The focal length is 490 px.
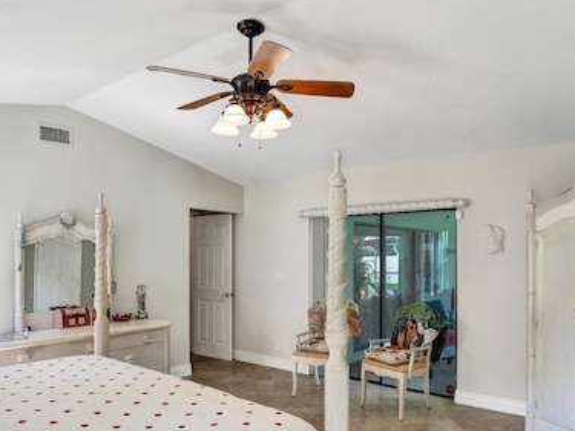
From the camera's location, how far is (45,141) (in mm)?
4578

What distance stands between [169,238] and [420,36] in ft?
11.7

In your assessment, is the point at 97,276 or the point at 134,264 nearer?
the point at 97,276

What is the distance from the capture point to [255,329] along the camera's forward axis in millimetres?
6087

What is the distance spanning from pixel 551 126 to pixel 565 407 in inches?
81.5

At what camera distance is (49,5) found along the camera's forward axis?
7.58 ft

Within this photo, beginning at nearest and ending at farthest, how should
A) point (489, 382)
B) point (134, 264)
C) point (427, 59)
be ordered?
point (427, 59) < point (489, 382) < point (134, 264)

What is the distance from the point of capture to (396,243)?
5.14m

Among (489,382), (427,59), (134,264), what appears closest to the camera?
(427,59)

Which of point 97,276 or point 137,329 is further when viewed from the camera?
point 137,329

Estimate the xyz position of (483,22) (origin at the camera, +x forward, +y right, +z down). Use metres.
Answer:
(2.67, 1.04, -1.02)

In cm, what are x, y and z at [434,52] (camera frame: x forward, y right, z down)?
(302, 89, -97)

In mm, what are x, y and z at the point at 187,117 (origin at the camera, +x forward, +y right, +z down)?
(4507, -902, -876)

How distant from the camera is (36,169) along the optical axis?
14.7 feet

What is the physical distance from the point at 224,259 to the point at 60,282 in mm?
2239

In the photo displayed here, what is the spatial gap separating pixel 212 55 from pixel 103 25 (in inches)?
32.2

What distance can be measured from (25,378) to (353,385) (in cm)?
337

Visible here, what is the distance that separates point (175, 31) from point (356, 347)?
3.95 meters

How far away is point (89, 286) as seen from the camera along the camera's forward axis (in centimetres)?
475

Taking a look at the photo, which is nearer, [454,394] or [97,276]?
[97,276]

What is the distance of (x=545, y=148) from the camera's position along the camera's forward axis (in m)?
4.08

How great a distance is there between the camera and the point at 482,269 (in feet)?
14.4

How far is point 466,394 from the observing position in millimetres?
4377
